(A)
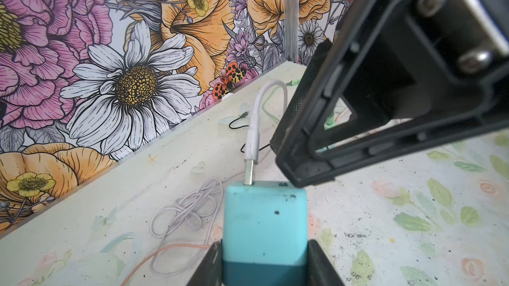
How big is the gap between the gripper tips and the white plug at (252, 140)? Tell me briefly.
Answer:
Distance is 2.2in.
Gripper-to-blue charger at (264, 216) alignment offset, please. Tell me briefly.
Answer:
Jog 0.0in right and 0.8in up.
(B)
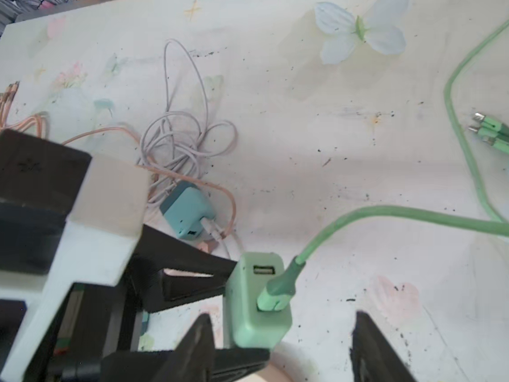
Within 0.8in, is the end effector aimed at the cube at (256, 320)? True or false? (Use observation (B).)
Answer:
False.
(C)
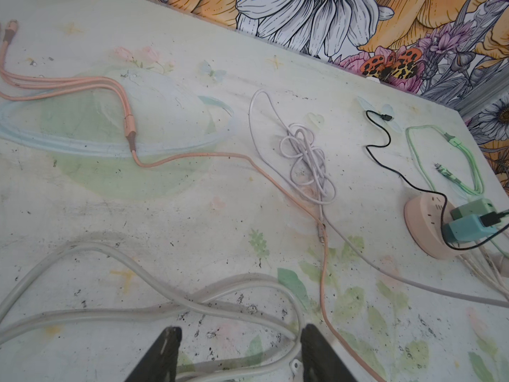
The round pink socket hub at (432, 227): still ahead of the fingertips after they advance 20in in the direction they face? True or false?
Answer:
False.
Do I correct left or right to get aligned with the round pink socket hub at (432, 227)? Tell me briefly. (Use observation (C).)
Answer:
For the round pink socket hub at (432, 227), it's right.
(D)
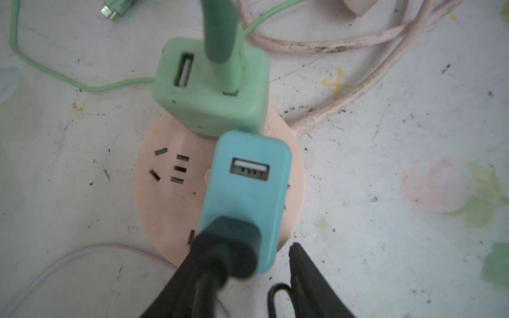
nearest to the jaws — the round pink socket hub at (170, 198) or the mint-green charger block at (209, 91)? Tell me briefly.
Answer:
Closer one's the round pink socket hub.
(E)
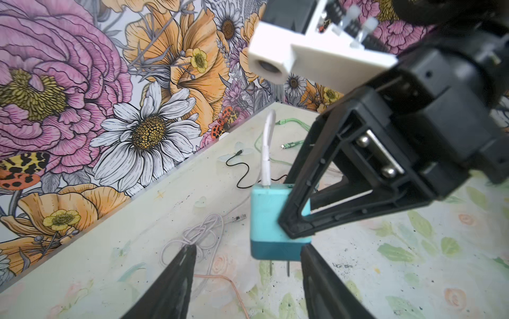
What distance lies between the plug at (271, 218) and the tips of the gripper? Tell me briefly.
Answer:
1.2in, roughly.
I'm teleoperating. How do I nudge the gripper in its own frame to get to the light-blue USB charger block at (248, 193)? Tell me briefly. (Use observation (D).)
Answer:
0.0in right, 2.1in up and 0.6in back.
